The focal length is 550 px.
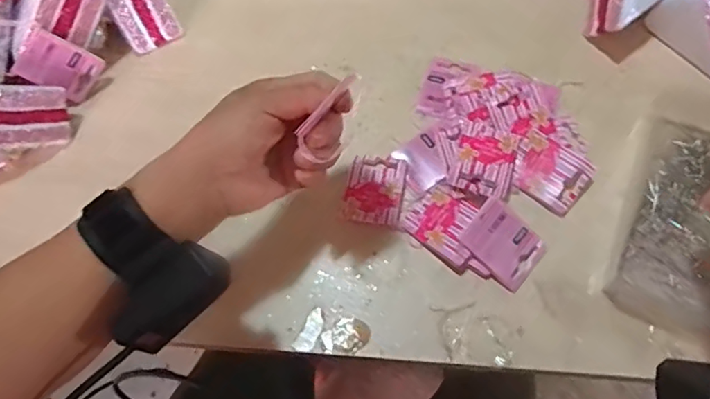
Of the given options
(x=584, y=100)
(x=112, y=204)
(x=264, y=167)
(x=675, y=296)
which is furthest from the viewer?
(x=584, y=100)

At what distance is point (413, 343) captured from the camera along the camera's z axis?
0.40 metres

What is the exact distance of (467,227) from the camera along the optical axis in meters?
0.41

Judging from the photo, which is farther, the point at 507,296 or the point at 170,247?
the point at 507,296

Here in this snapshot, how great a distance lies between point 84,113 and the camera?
0.49m

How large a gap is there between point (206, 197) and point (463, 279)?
0.664ft

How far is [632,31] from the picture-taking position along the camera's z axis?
0.50m

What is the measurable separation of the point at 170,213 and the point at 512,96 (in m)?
0.28

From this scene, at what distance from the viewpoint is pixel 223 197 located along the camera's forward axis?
33.7 centimetres

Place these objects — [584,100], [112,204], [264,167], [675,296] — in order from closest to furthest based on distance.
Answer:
[112,204], [264,167], [675,296], [584,100]

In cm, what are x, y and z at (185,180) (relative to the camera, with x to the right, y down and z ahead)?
(-9.9, -1.1, 32.7)

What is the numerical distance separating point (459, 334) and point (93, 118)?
35.8 cm

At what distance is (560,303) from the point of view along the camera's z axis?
16.05 inches

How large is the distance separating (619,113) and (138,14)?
430 millimetres

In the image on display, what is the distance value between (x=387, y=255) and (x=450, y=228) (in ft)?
0.17

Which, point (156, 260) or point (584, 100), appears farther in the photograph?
point (584, 100)

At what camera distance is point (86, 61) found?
476 mm

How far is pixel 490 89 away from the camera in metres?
0.46

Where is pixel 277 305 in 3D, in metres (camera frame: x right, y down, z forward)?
(-0.058, 0.080, 0.420)

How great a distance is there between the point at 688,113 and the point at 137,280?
1.472 ft

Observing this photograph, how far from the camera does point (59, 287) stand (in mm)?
314

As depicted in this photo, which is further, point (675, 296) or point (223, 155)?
point (675, 296)

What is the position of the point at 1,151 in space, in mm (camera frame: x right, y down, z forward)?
(-280, -38, 448)
